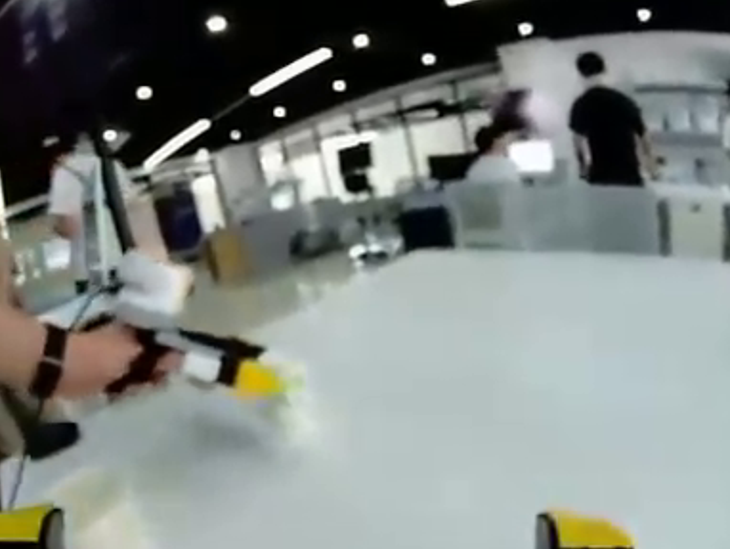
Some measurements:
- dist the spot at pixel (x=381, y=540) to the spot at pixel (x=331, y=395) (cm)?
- 24.7 centimeters
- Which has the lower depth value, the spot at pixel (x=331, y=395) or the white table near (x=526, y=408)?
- the white table near (x=526, y=408)
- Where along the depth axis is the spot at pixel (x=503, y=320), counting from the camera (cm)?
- 62.4 centimeters
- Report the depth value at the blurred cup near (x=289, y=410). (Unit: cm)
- 41.3 centimeters
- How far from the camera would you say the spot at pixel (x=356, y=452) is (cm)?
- 36.5 centimeters
